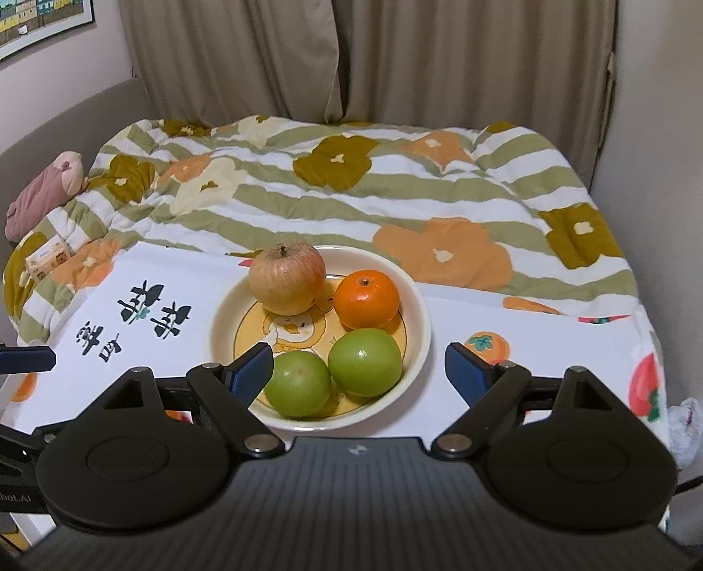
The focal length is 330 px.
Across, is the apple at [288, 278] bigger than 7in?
no
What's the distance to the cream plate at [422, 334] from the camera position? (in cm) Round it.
27
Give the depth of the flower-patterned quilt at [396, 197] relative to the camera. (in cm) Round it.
77
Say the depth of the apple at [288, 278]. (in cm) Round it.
28
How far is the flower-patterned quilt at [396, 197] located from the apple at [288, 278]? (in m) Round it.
0.55
